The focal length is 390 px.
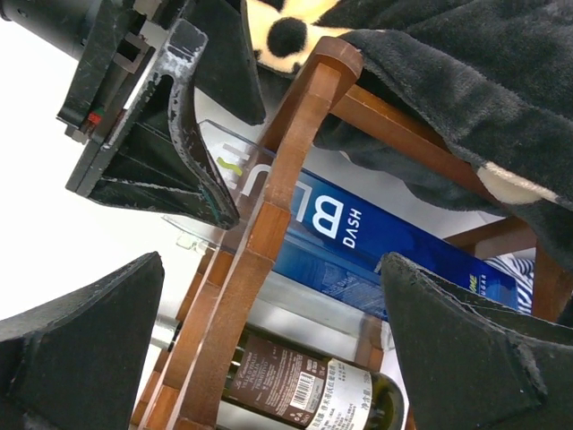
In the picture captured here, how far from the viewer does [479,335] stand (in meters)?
0.078

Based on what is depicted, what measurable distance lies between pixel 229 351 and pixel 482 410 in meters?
0.118

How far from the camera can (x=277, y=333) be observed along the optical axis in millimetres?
370

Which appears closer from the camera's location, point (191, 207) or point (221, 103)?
point (191, 207)

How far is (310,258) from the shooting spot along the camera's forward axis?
259mm

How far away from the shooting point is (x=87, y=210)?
15.56 inches

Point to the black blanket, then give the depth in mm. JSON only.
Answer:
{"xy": [524, 107], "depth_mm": 215}

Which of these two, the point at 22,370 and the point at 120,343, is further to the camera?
the point at 120,343

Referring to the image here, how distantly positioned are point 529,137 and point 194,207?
0.180 m

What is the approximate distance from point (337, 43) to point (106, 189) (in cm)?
14.6

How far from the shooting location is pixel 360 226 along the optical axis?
0.886ft

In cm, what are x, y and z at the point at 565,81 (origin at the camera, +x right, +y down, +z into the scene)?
(14.8, -7.0, 20.8)

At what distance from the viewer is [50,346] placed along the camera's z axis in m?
0.074

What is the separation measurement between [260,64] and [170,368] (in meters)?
0.228

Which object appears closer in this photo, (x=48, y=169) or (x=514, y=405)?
(x=514, y=405)

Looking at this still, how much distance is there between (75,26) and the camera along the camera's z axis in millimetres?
148

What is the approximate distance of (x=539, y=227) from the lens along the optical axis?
25.0cm

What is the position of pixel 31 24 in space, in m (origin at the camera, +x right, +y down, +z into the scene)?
(-0.101, -0.075, 0.149)
